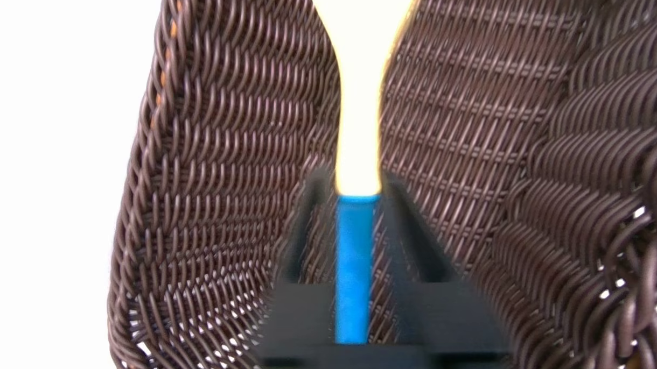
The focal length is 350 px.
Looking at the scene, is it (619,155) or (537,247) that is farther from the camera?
(537,247)

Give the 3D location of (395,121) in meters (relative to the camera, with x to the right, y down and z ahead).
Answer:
(0.040, -0.038, 0.209)

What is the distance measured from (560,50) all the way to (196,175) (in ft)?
0.62

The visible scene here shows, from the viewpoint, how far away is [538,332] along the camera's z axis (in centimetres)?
11.7

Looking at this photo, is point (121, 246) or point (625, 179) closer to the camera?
point (625, 179)

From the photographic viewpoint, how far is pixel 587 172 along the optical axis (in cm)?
12.4

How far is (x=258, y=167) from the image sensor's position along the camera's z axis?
20.7 centimetres

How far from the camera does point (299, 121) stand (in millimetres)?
220

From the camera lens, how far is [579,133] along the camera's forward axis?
142 millimetres

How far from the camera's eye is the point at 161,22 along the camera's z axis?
142 millimetres

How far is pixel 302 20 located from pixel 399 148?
91mm

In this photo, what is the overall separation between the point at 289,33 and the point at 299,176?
89mm

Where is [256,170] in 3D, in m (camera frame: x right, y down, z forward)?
(-0.043, -0.008, 0.207)

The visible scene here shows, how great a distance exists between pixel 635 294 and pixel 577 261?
0.085ft

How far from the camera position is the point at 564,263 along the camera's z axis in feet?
0.39

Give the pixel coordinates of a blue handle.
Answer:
(355, 262)

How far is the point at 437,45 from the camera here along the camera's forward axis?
19.4cm

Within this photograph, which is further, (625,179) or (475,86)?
(475,86)
